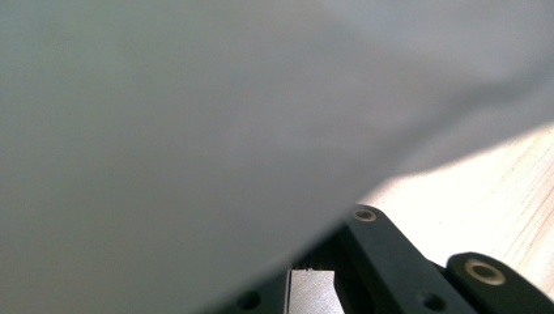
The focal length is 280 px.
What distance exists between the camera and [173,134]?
5.26 inches

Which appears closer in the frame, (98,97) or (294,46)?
(98,97)

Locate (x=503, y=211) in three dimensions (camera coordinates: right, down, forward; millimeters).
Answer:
(112, 27, 140)

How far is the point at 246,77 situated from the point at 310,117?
4.4 centimetres

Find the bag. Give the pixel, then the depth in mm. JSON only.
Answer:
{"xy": [196, 131], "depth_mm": 136}

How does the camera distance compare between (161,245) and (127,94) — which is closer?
(161,245)

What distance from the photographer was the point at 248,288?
57mm

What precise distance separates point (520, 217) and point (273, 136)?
0.129m

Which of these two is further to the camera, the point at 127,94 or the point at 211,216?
the point at 127,94

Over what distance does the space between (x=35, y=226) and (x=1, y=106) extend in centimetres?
7.0

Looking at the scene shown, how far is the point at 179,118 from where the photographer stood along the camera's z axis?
0.140 meters

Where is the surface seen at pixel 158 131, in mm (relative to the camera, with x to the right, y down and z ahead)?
(-56, -12, 133)

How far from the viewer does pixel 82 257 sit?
9.4cm

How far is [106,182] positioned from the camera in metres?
0.115

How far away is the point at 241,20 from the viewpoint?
7.17 inches

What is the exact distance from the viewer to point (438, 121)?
0.165 metres

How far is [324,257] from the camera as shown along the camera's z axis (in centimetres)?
7.3
